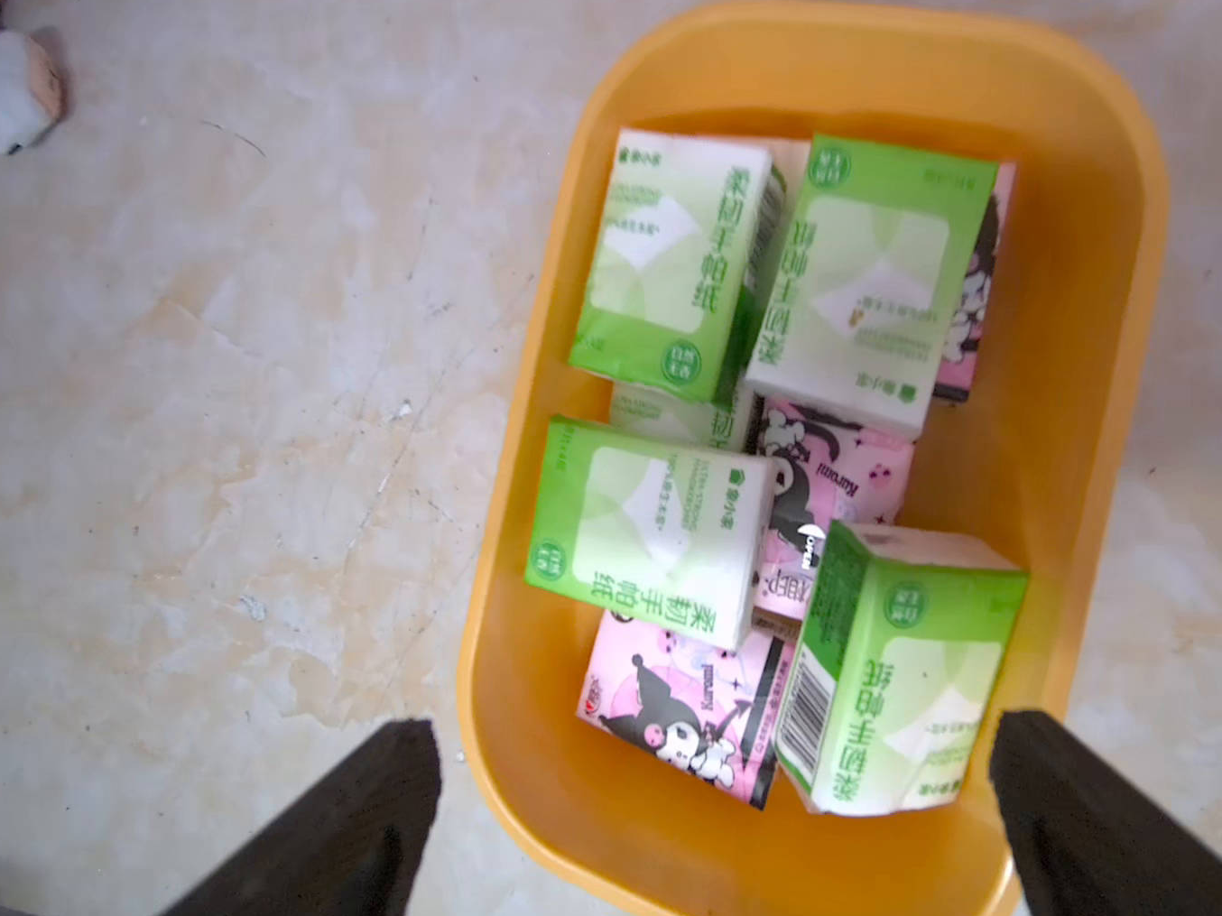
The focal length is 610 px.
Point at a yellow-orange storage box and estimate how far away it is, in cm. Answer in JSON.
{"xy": [1131, 263], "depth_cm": 15.6}
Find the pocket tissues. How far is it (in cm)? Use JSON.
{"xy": [679, 263], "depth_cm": 18.3}
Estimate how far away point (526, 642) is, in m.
0.204
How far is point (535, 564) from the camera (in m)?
0.193
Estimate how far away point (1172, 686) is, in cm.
20.1
